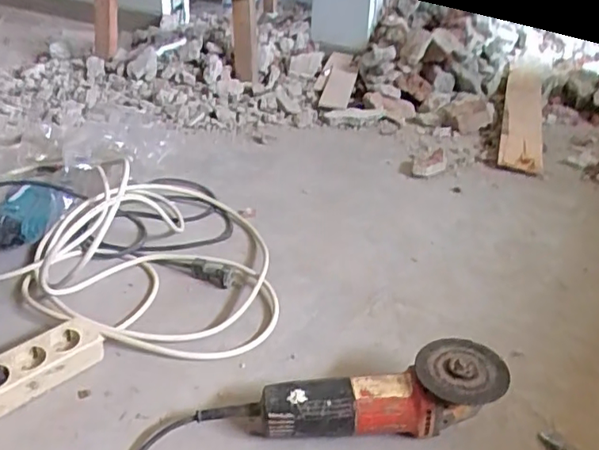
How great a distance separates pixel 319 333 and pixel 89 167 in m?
0.531

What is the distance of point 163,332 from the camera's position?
791 millimetres

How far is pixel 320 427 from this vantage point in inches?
24.70

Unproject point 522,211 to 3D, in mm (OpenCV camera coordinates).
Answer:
(448, -28, 1163)

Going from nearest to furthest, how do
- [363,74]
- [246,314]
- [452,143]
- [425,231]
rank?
[246,314]
[425,231]
[452,143]
[363,74]

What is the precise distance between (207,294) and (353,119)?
2.615 ft

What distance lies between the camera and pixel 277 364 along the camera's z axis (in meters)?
0.758

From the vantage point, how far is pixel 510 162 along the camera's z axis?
1.308 m

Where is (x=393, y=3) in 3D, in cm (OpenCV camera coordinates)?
(31.2, -73.7, 192.8)

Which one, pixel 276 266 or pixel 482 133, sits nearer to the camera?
pixel 276 266

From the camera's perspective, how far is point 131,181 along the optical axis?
1062 millimetres

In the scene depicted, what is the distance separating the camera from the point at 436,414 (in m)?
0.628

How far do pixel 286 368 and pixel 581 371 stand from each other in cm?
39.1

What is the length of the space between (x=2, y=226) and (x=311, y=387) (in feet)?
1.861

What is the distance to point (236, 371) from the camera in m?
0.748

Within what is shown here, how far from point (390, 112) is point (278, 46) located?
1.480ft

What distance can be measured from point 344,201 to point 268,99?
50.9 cm

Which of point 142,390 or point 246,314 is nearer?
point 142,390

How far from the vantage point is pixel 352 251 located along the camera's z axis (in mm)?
992

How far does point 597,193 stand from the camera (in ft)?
4.039

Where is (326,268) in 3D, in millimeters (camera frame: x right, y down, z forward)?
(43, 71, 948)

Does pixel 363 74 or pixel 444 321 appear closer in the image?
pixel 444 321

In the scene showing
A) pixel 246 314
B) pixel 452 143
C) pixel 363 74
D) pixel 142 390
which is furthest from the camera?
pixel 363 74
